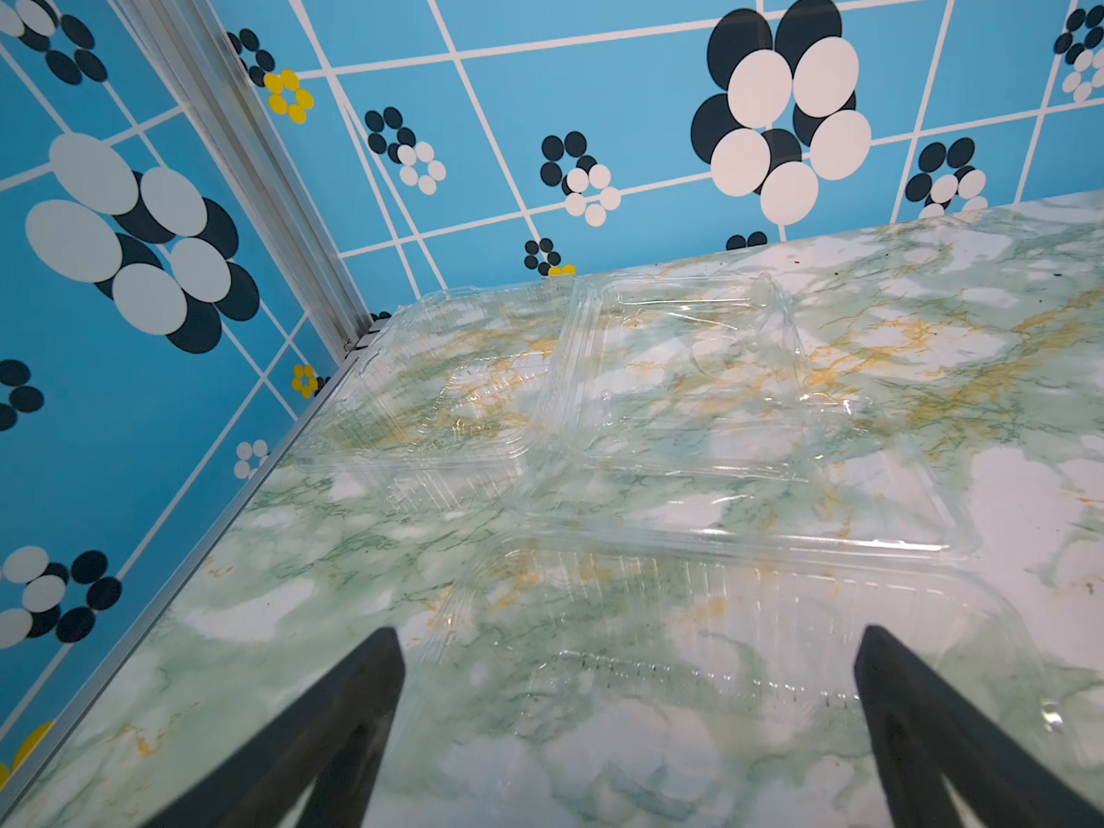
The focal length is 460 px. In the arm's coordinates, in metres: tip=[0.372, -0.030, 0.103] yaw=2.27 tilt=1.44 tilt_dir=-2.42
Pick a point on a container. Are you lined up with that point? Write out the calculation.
Container: at (631, 685)
Where the gripper would land if lowered straight down: (667, 817)
Gap right in the image ≈ -0.011 m
Gap up in the image ≈ 0.038 m
Image right, in the arm's axes = (cos(yaw), sin(yaw)) = (cos(2.27), sin(2.27)) = (-0.644, 0.765)
Image up, in the arm's axes = (-sin(yaw), cos(yaw)) = (-0.765, -0.644)
Move = gap right × image right + gap up × image up = -0.011 × (-0.644, 0.765) + 0.038 × (-0.765, -0.644) = (-0.022, -0.033) m
Goal = tip + move = (0.372, -0.030) + (-0.022, -0.033) = (0.350, -0.063) m
Length of the move = √((-0.022)² + (-0.033)²) = 0.040 m
Lined up (within 0.02 m)? 0.040 ≥ 0.02, so no
